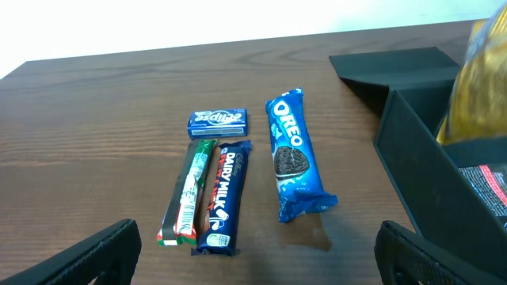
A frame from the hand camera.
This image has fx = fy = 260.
Input: Supposing the image were spun a quarter turn twice, would the dark blue wrapper seen at (217, 238) lie to the left or right of the Oreo packet seen at (303, 198)? Format: JSON
Output: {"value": "right"}
Input: Nudge the dark blue wrapper seen at (217, 238) a little leftward in the picture: are the Oreo packet seen at (303, 198) and the dark blue wrapper seen at (217, 238) then closer together or further apart? Format: JSON
Output: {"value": "further apart"}
